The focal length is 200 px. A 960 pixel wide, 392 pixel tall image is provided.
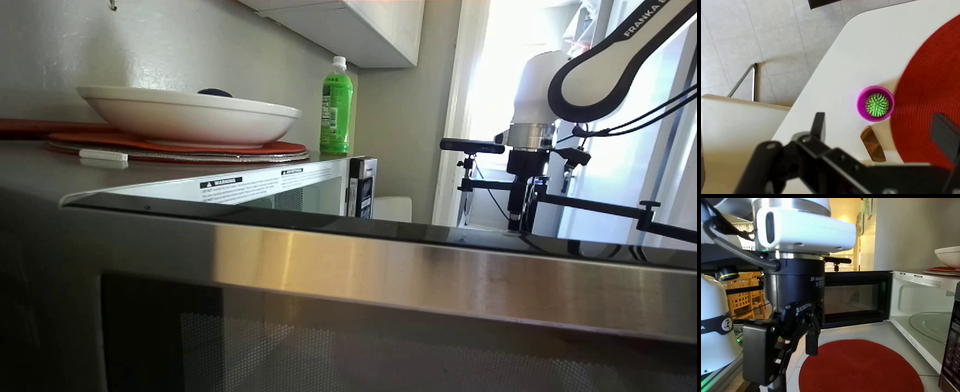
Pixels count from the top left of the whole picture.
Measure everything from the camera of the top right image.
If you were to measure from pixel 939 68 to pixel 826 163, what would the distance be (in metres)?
0.29

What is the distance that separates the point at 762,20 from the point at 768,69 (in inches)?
10.09

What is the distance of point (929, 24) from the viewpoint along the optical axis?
0.954 feet

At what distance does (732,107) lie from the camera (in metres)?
0.64

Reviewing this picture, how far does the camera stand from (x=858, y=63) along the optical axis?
12.54 inches

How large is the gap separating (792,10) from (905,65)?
0.86 metres

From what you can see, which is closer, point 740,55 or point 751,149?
point 751,149

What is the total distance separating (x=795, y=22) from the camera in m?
1.03

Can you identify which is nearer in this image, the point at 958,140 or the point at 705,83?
the point at 958,140

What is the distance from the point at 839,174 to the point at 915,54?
27.5 cm

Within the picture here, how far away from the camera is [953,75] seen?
0.31 meters

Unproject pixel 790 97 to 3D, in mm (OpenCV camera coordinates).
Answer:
(-235, 1, 1175)

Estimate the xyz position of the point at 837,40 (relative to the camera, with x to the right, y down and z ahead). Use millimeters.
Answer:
(11, -88, 311)

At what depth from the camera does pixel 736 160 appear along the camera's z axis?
0.72 meters

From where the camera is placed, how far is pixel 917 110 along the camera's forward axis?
33.4 cm

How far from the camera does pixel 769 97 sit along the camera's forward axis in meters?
1.19

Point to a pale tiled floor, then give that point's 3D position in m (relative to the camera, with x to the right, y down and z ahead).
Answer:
[731,34], at (-0.525, -0.330, 1.083)

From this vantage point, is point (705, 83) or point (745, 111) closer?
point (745, 111)
